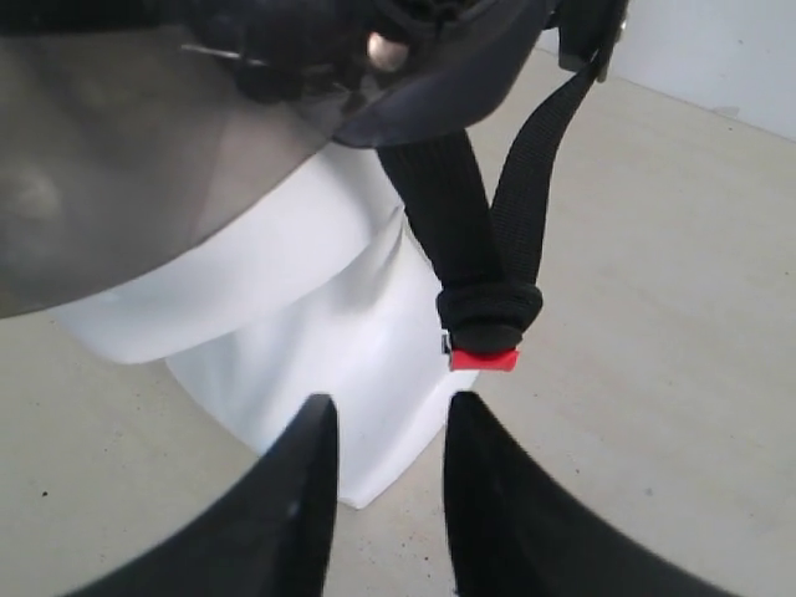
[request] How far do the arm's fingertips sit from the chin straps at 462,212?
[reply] Distance from the claw tips to the chin straps at 462,212 is estimated at 6.7 centimeters.
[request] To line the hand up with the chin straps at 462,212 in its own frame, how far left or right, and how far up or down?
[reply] In gripper coordinates, pointing the fingers straight at the chin straps at 462,212 calls for a shift of 1.9 centimeters right and 3.0 centimeters up.
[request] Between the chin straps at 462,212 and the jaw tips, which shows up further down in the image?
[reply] The jaw tips are further down in the image.
